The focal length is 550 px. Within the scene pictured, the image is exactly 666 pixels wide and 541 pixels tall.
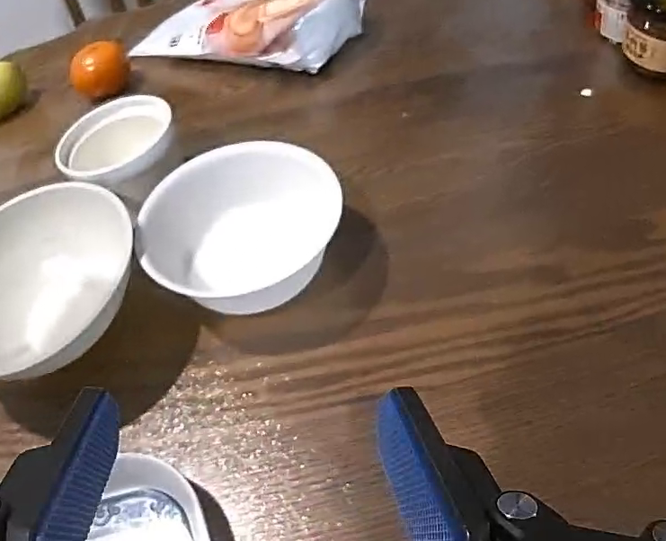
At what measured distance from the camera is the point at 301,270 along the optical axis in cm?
26.8

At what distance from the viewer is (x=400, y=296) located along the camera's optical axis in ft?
1.007

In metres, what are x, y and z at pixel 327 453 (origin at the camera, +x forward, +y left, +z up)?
(0.254, 0.001, -0.087)

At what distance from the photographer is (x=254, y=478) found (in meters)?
0.249

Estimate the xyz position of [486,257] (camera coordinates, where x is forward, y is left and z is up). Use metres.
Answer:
(0.316, -0.090, 0.007)

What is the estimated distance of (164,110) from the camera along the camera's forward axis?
346 millimetres

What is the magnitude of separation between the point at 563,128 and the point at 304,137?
19.6 centimetres

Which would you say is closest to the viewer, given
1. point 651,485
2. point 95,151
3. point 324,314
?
point 651,485

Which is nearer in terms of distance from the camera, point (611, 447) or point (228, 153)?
point (611, 447)

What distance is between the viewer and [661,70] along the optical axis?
388 mm

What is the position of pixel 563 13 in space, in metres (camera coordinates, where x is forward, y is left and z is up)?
(0.492, -0.246, 0.257)

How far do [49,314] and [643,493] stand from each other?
0.352 m

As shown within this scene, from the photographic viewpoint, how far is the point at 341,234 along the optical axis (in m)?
0.340

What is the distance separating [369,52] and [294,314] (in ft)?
0.934

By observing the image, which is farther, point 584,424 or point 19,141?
point 19,141

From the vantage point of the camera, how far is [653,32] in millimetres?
369

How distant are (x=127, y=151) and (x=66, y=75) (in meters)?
0.272

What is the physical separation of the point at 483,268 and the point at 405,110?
0.530ft

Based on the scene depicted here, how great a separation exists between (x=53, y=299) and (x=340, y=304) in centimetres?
18.4

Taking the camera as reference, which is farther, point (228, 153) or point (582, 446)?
point (228, 153)

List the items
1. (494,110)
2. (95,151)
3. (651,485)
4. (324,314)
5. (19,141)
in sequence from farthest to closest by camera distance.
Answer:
(19,141) > (494,110) > (95,151) > (324,314) > (651,485)

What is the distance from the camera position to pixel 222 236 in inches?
13.50

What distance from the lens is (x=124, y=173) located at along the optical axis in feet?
1.046
